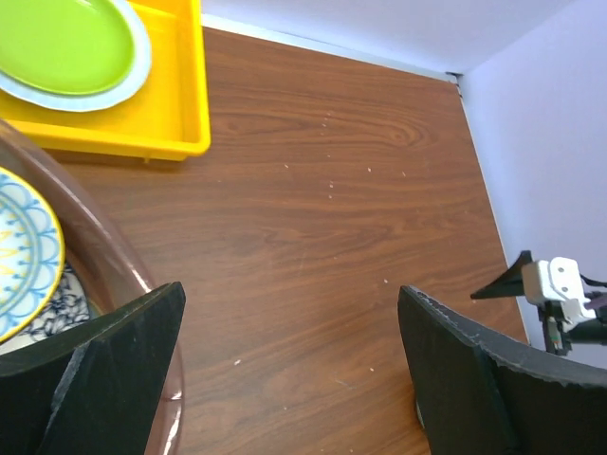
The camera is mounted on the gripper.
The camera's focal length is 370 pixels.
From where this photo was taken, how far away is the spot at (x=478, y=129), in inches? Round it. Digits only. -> 35
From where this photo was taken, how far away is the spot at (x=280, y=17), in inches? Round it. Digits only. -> 23
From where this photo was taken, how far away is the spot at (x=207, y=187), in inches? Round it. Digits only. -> 19
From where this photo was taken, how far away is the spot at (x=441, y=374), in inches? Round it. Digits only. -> 4
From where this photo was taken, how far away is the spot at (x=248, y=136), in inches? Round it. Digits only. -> 21
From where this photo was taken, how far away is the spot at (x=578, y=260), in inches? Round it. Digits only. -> 30
